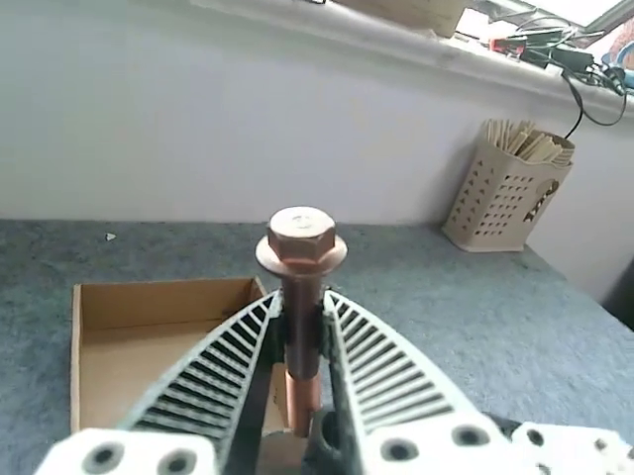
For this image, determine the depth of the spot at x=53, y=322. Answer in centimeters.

37.3 centimeters.

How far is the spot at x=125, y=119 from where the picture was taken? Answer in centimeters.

44.6 centimeters.

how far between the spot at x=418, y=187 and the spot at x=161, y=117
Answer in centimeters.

37.2 centimeters.

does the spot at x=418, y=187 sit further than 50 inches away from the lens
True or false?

False.

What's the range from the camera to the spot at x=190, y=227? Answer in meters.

0.536 meters.

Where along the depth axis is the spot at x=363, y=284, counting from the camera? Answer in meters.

0.537 meters.

